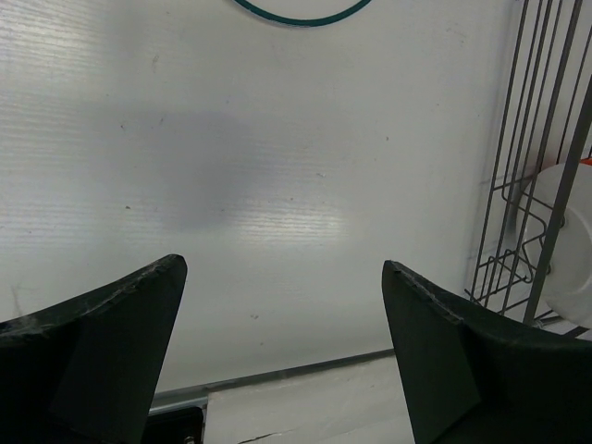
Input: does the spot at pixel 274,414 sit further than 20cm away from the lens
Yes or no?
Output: yes
